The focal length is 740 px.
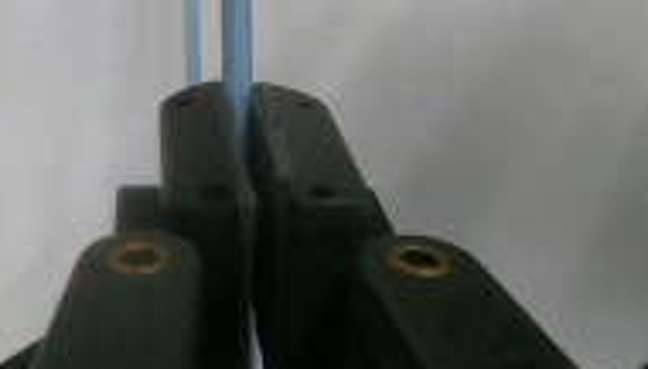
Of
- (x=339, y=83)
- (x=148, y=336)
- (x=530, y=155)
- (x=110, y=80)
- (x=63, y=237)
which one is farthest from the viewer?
(x=530, y=155)

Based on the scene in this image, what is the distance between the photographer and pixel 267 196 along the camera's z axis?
9.7cm

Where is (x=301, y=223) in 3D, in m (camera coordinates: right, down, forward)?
(-0.003, 0.005, 0.087)

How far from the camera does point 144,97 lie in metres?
0.237

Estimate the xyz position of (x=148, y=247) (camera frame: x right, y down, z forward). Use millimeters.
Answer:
(-20, 7, 81)

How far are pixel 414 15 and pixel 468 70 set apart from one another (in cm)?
3.1

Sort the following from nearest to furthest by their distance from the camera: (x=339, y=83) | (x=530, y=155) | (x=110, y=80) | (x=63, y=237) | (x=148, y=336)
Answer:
1. (x=148, y=336)
2. (x=63, y=237)
3. (x=110, y=80)
4. (x=339, y=83)
5. (x=530, y=155)

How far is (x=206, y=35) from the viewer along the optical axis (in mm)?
257

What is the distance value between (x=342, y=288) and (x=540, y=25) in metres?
0.280

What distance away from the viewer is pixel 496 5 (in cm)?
33.4

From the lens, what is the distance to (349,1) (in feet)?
0.970

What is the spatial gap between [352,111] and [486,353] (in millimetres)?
211

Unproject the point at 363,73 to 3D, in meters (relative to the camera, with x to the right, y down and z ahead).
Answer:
(0.013, -0.041, 0.286)

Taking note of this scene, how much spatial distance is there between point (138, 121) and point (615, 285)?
193mm

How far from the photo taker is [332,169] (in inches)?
3.74

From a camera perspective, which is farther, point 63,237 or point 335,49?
point 335,49

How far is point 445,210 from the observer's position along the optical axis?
0.917 ft

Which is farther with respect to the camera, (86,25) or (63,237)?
(86,25)

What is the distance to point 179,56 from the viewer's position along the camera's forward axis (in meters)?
0.249

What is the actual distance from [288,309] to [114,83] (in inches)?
6.50

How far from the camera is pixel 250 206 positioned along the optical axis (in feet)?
0.296

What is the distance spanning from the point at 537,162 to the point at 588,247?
0.125ft

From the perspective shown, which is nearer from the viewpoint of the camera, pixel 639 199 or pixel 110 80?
pixel 110 80
